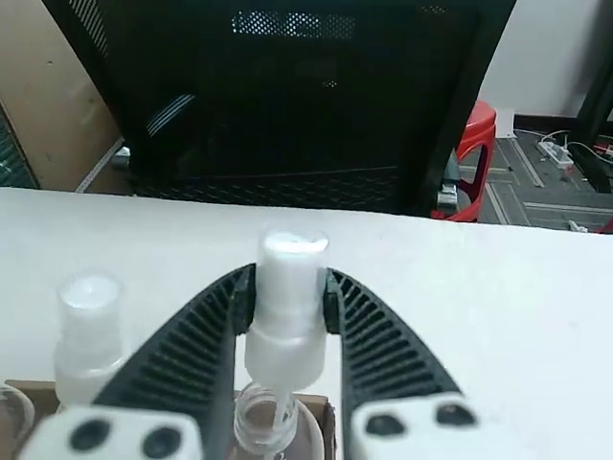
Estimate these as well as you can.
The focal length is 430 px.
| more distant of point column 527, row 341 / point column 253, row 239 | point column 253, row 239 |
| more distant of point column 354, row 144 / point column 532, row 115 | point column 532, row 115 |
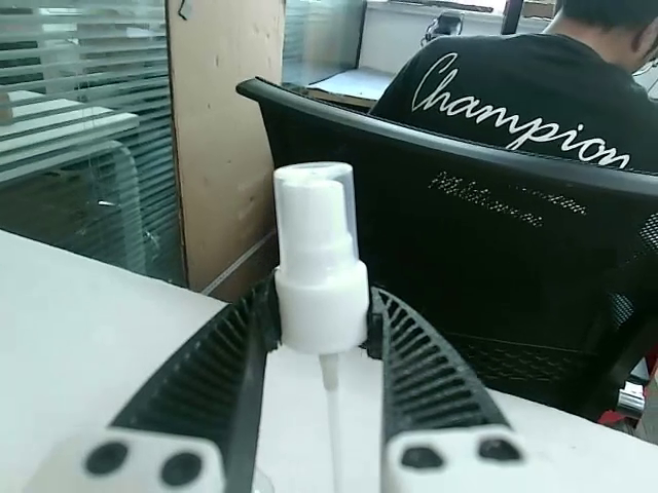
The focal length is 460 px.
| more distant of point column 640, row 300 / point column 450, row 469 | point column 640, row 300 |
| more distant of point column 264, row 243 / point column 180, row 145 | point column 264, row 243 |
